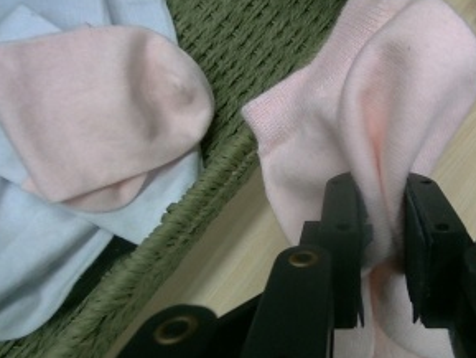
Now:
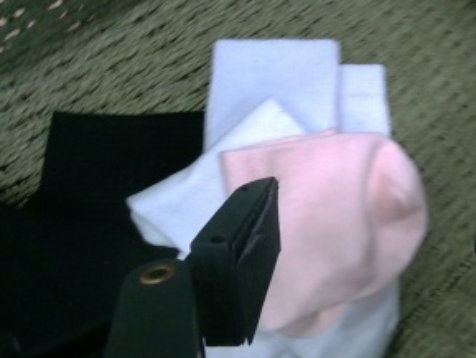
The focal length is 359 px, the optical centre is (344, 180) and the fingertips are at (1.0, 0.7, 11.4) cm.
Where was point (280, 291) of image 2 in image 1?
[62, 168]
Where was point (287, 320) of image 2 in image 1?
[73, 193]
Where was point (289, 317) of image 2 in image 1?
[75, 190]
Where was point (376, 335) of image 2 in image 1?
[176, 199]
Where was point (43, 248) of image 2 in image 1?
out of view
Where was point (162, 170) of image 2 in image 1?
out of view
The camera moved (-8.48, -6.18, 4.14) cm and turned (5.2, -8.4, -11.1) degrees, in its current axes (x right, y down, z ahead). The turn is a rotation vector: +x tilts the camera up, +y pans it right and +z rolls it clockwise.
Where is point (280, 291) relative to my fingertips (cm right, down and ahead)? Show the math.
In image 1: (62, 168)
Lens distortion: small
With the camera's turn undone = (62, 168) rotated by (-5.2, 8.4, 11.1) degrees = (143, 156)
Disparity in x = 143 - 280 = -137 px
Pixels from centre = 143 - 344 = -201 px
Depth = (focal length · move right - pixels from centre · move ahead) / disparity = (359 · (-8.48) - (-201) · 4.14) / (-137) = (-3044.32 - (-832.14)) / (-137) = -2212.18 / (-137) = 16.1 cm
Right of the camera = (x - centre x) · depth / focal length = (280 - 344) · 16.1 / 359 = -2.9 cm
Down from the camera = (y - centre y) · depth / focal length = (291 - 180) · 16.1 / 359 = 5.0 cm
From the fingertips = (right, down, depth) - fingertips = (-2.9, 5.0, 16.1) - (1.0, 0.7, 11.4) = (-3.9, 4.3, 4.7) cm
Between the fingers? no
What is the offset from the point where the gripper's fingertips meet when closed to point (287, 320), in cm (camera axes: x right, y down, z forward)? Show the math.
In image 1: (73, 193)
Lens distortion: small
With the camera's turn undone = (73, 193) rotated by (-5.2, 8.4, 11.1) degrees = (147, 180)
Disparity in x = 147 - 287 = -140 px
Pixels from centre = 147 - 344 = -197 px
Depth = (focal length · move right - pixels from centre · move ahead) / disparity = (359 · (-8.48) - (-197) · 4.14) / (-140) = (-3044.32 - (-815.58)) / (-140) = -2228.74 / (-140) = 15.9 cm
Right of the camera = (x - centre x) · depth / focal length = (287 - 344) · 15.9 / 359 = -2.5 cm
Down from the camera = (y - centre y) · depth / focal length = (320 - 180) · 15.9 / 359 = 6.2 cm
From the fingertips = (right, down, depth) - fingertips = (-2.5, 6.2, 15.9) - (1.0, 0.7, 11.4) = (-3.5, 5.5, 4.5) cm
Between the fingers? no
